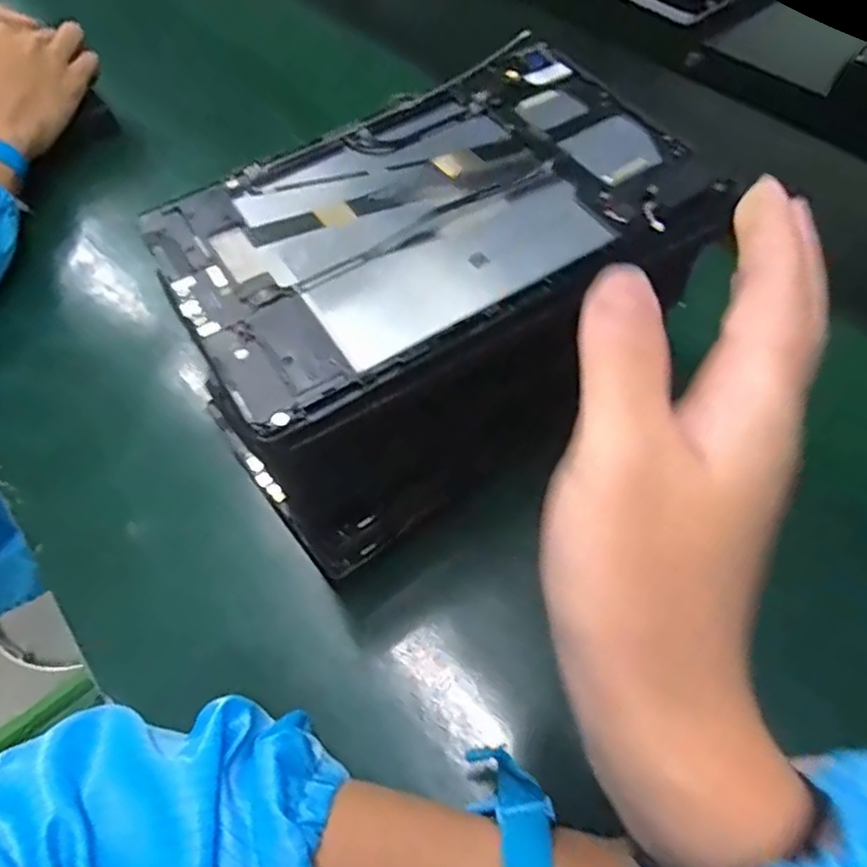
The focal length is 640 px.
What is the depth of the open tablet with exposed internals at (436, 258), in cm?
29.5
